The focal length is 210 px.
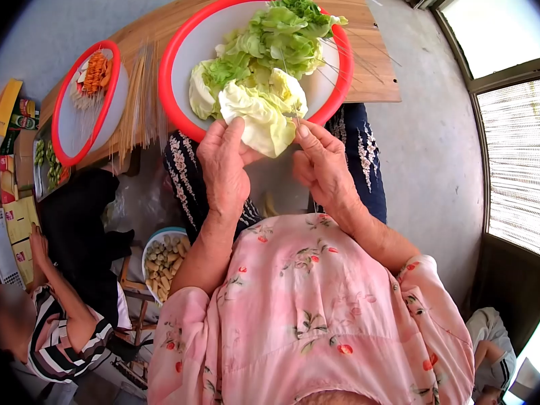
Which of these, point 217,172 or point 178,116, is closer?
point 217,172

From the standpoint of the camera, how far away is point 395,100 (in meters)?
0.401

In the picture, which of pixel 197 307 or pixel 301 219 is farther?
pixel 301 219

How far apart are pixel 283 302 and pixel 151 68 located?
620 millimetres

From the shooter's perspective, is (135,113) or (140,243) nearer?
(135,113)

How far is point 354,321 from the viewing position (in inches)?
7.04

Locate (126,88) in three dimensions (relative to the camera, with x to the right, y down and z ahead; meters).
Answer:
(-0.419, -0.322, 0.421)

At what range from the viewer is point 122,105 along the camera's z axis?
43.2 cm

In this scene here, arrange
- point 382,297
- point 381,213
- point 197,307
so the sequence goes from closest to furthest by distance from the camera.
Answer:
point 382,297
point 197,307
point 381,213

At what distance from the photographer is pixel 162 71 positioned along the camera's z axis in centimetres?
31.0

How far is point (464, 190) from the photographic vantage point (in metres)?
0.711

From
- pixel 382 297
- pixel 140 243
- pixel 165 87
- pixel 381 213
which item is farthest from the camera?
pixel 140 243

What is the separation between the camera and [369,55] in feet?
1.253

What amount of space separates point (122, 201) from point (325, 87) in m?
0.923

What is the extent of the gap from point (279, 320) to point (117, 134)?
1.985 ft

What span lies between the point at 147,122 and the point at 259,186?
0.456 meters

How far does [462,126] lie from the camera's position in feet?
2.162

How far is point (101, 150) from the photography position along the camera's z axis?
46.6cm

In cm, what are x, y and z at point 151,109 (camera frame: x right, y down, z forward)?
(-31.2, -23.7, 43.6)

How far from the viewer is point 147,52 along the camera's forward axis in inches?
16.02

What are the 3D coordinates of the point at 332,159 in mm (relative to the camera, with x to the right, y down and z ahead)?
(76, -53, 243)

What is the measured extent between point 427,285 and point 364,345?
4.56 inches

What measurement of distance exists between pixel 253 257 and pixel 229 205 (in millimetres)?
93
